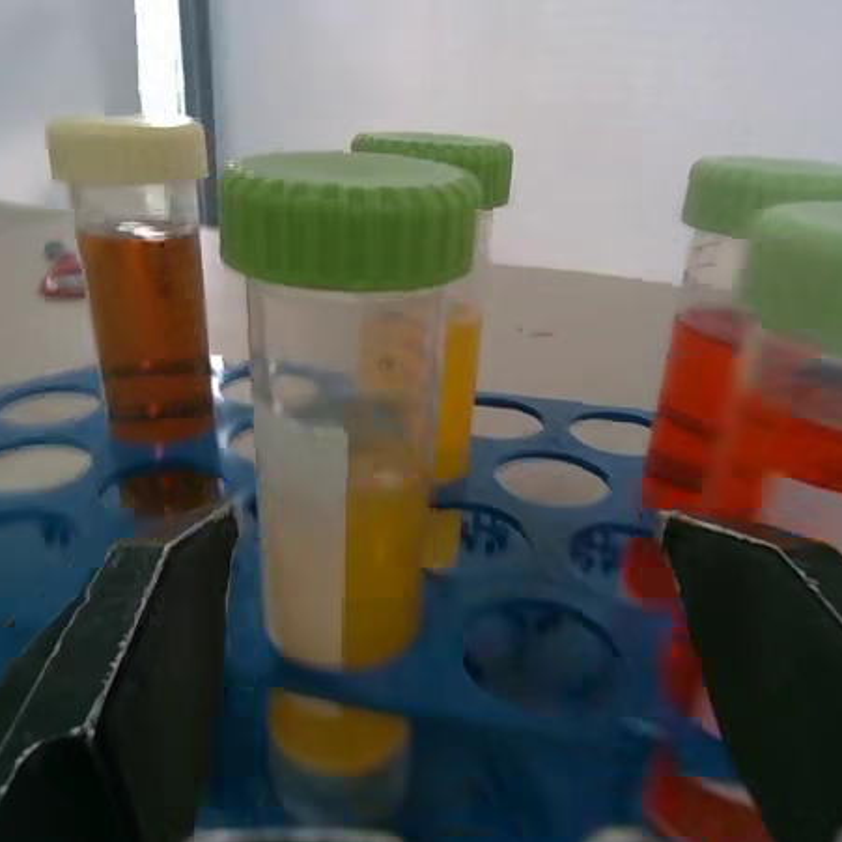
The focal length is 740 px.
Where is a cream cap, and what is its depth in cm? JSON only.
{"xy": [94, 150], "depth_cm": 16.3}
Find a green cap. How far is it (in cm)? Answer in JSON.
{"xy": [351, 223], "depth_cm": 9.2}
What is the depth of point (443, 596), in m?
0.146
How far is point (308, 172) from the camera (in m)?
0.101
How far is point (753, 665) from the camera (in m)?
0.079
